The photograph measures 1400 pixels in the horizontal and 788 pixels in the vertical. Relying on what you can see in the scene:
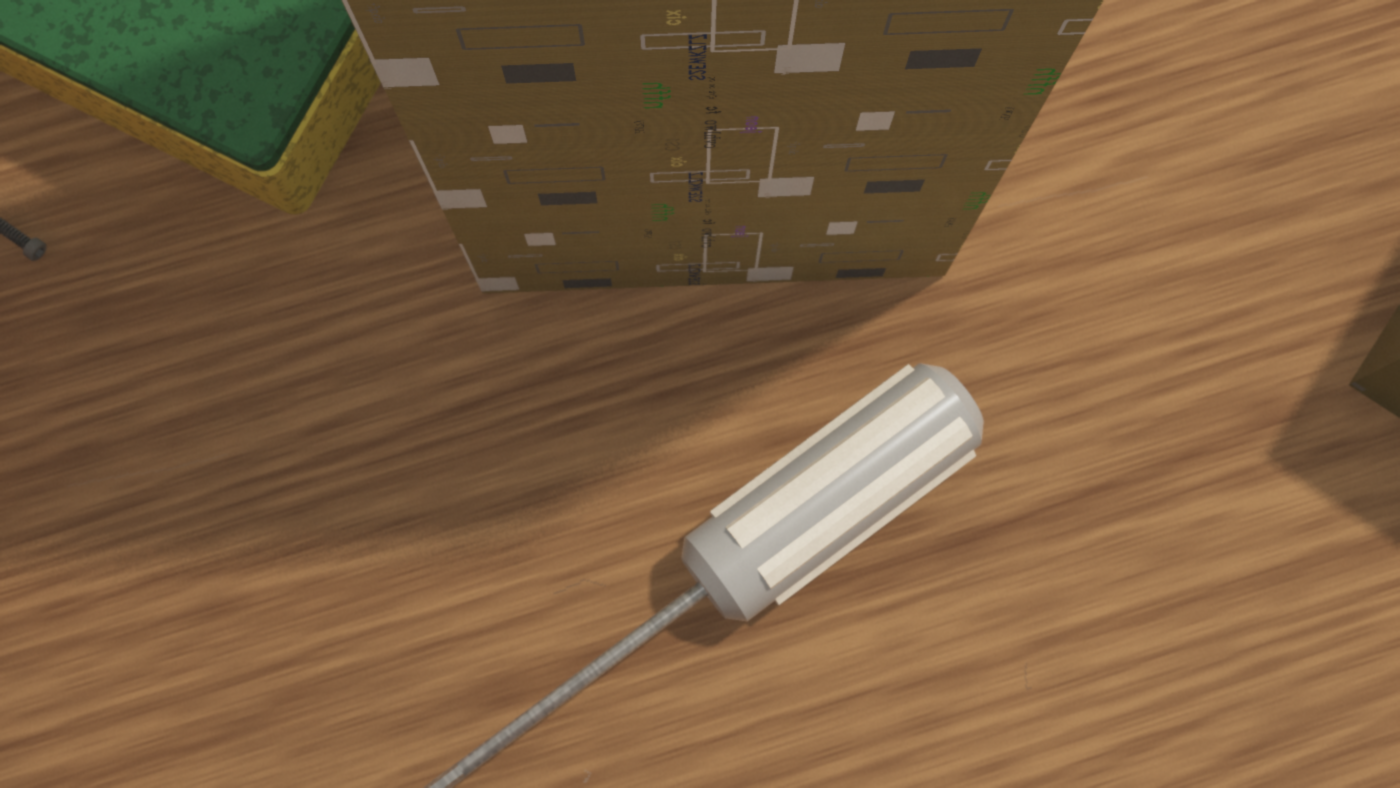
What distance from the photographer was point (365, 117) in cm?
35.8

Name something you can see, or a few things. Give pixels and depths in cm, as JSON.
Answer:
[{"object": "screwdriver", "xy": [798, 517], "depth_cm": 32.0}]

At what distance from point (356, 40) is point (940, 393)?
0.136 m

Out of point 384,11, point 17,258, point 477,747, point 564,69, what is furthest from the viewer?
point 17,258

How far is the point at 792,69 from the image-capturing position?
236 mm

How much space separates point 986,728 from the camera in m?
0.334

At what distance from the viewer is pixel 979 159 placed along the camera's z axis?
0.911 feet

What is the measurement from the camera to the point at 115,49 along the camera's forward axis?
323 mm

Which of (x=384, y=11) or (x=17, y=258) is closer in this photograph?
(x=384, y=11)

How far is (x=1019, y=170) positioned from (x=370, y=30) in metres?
0.179

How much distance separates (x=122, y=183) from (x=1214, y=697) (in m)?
0.252

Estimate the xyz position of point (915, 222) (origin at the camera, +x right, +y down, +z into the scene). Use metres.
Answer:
(0.040, -0.032, 0.312)

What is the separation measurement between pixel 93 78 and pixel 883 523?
6.98 inches

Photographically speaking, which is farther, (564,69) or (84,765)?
(84,765)

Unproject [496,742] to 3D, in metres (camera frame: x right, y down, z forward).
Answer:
(-0.039, 0.067, 0.320)

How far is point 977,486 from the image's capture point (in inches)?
13.51

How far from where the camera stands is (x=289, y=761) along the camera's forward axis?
33.2cm

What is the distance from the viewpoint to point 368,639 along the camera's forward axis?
33.6 cm
